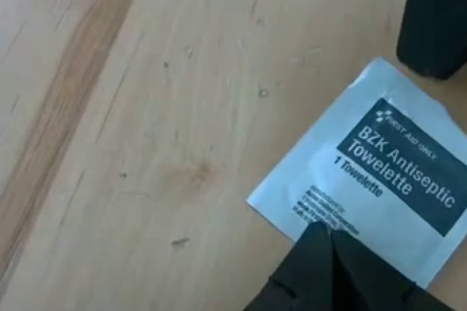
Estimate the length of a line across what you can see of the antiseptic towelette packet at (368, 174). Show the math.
Physical size ≈ 4.9 cm
Endpoints: (310, 127), (456, 246)
Size in pixels = √((456 - 310)² + (246 - 127)²) = 188 px
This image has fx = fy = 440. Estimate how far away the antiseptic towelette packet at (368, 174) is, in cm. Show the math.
Distance from the camera = focal length × physical size / size in pixels = 440 × 4.9 / 188 = 11.5 cm
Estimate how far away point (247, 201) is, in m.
0.11
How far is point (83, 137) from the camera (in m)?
0.11
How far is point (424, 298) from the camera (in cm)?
7.1
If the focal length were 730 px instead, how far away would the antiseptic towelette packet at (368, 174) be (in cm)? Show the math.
Distance from the camera = focal length × physical size / size in pixels = 730 × 4.9 / 188 = 19.0 cm
